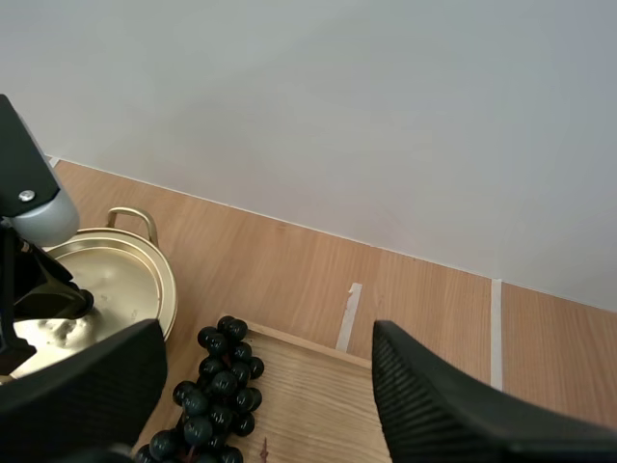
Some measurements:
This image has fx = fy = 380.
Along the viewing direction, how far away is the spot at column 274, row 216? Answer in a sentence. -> The spot at column 274, row 216 is at a depth of 48.8 cm.
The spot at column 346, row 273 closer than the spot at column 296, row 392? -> No.
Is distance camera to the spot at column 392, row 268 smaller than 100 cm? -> Yes.
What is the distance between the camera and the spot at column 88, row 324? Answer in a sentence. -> The spot at column 88, row 324 sits 31.9 cm from the camera.
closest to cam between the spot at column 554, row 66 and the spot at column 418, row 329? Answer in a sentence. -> For the spot at column 554, row 66 versus the spot at column 418, row 329, closer to the camera is the spot at column 554, row 66.
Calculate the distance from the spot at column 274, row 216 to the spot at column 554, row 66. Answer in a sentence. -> distance from the spot at column 274, row 216 to the spot at column 554, row 66 is roughly 33.2 cm
